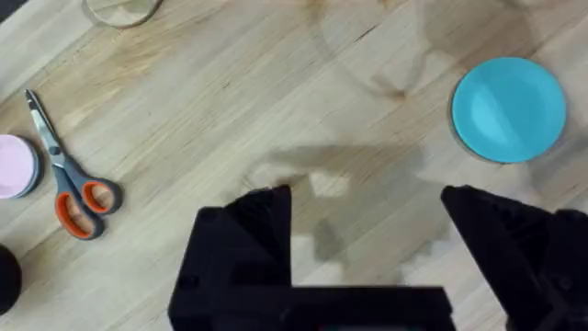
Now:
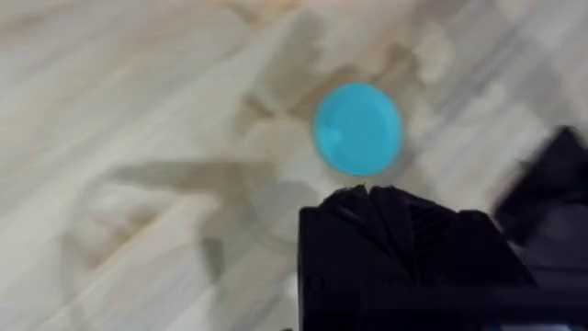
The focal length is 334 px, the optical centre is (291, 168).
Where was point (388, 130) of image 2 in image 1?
[546, 111]
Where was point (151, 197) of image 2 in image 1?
[287, 171]
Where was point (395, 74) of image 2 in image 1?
[563, 43]
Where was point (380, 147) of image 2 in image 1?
[534, 131]
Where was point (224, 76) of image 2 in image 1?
[357, 60]
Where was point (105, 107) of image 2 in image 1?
[254, 92]
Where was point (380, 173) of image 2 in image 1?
[531, 160]
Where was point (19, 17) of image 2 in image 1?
[198, 24]
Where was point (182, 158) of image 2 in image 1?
[314, 138]
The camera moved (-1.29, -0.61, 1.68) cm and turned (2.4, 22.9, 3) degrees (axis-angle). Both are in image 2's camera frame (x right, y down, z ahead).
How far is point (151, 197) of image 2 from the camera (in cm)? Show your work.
Same point in image 1: (287, 171)
Lens distortion: small
With the camera's turn undone = (287, 171) rotated by (-2.4, -22.9, -3) degrees = (146, 190)
Parallax in y = 190 − 197 = -7 px, too small to triangulate
Depth ≈ 34.1 cm
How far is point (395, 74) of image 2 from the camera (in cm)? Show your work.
Same point in image 1: (563, 43)
Lens distortion: small
With the camera's turn undone = (563, 43) rotated by (-2.4, -22.9, -3) degrees = (382, 73)
Parallax in x = 382 − 395 = -13 px
Pixels from centre = 382 − 291 = 91 px
Depth = (focal length × move right − pixels from centre × move ahead) ÷ parallax = (334 × (-1.29) − 91 × 1.68) ÷ (-13) = (-430.86 − 152.88) ÷ (-13) = -583.74 ÷ (-13) = 44.9 cm
